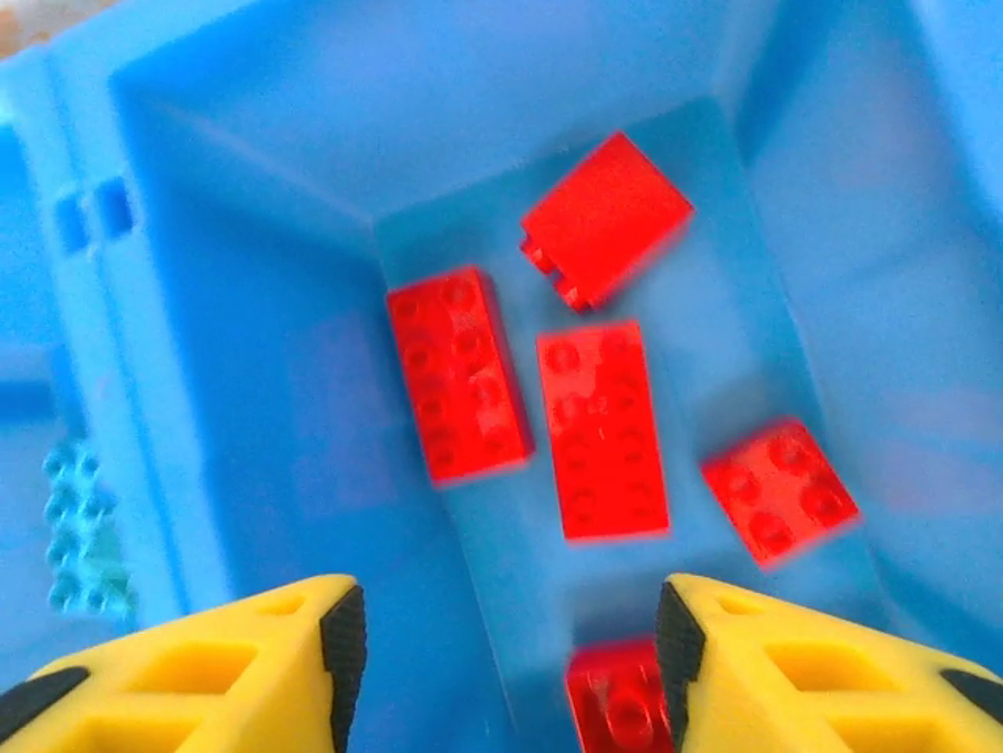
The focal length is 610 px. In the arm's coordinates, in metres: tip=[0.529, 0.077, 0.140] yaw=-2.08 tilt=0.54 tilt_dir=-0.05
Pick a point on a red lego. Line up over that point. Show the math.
Red lego: at (593, 231)
Going straight down, the gripper lands at: (589, 496)
Error right in the image ≈ 0.003 m
Error up in the image ≈ 0.077 m
Image right, in the arm's axes = (cos(yaw), sin(yaw)) = (cos(-2.08), sin(-2.08)) = (-0.487, -0.873)
Image up, in the arm's axes = (-sin(yaw), cos(yaw)) = (0.873, -0.487)
Move = error right × image right + error up × image up = 0.003 × (-0.487, -0.873) + 0.077 × (0.873, -0.487) = (0.066, -0.040) m
New position = tip + move = (0.529, 0.077) + (0.066, -0.040) = (0.595, 0.037) m
Length of the move = √(0.066² + (-0.040)²) = 0.077 m
Lined up before moving (within 0.02 m)? 0.077 ≥ 0.02, so no
